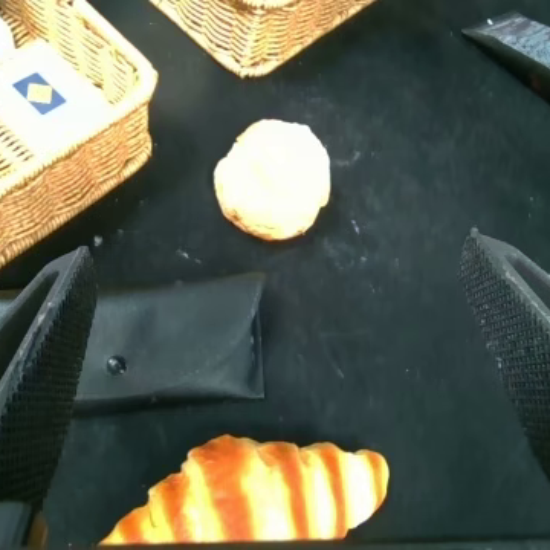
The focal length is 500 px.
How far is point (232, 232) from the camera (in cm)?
33.5
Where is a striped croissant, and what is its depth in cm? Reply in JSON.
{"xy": [263, 492], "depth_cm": 22.8}
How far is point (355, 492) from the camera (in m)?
0.251
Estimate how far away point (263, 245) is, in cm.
33.4
